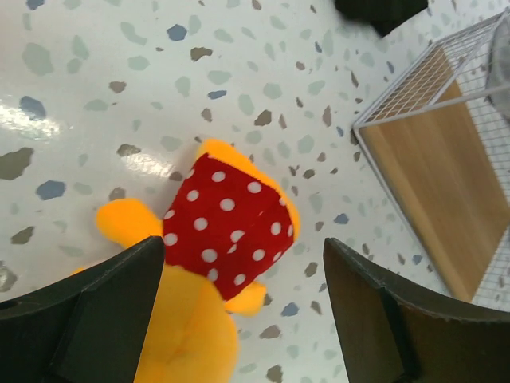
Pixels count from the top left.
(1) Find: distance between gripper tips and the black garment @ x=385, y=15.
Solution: 0.316 m.
